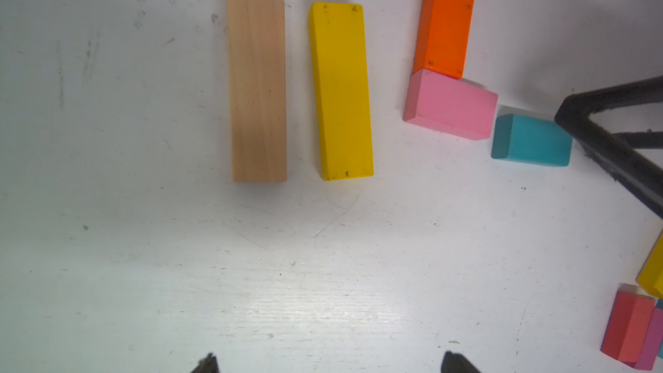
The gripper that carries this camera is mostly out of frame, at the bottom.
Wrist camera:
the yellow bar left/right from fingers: 0.2 cm right
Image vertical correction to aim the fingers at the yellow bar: up
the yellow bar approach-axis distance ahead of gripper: 10.5 cm
